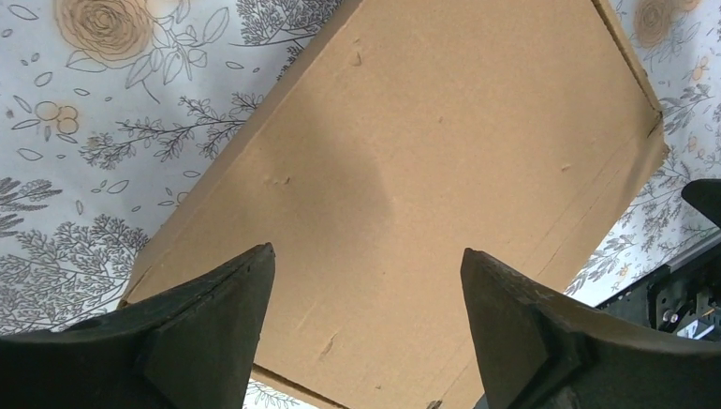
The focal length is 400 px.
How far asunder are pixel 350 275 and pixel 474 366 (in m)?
0.11

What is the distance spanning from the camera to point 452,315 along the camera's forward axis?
22.8 centimetres

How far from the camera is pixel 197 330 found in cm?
8.9

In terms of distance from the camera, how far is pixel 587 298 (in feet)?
1.19

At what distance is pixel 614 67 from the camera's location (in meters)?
0.22

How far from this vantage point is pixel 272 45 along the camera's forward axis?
0.714ft

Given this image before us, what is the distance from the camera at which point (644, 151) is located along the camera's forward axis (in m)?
0.25

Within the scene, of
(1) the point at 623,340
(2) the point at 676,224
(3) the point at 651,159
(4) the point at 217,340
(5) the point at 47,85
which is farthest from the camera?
(2) the point at 676,224

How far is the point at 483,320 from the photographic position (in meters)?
0.12

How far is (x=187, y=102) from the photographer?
211mm

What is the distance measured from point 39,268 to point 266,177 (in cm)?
13.7

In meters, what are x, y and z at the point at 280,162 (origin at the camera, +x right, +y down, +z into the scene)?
(-0.034, -0.018, 0.173)

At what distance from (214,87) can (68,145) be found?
0.07 meters

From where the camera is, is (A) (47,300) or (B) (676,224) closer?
(A) (47,300)

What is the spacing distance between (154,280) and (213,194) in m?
0.04

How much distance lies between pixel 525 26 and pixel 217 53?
0.16m

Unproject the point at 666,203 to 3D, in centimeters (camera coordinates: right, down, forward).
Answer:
(28.6, -0.1, 36.5)

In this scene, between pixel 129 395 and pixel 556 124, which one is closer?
pixel 129 395

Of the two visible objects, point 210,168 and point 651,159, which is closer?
point 210,168

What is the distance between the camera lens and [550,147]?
0.724 ft

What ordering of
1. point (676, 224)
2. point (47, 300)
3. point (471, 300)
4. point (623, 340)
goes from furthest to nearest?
point (676, 224), point (47, 300), point (471, 300), point (623, 340)

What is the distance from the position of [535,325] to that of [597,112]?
0.19m

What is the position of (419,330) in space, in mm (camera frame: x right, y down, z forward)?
(33, 70, 222)
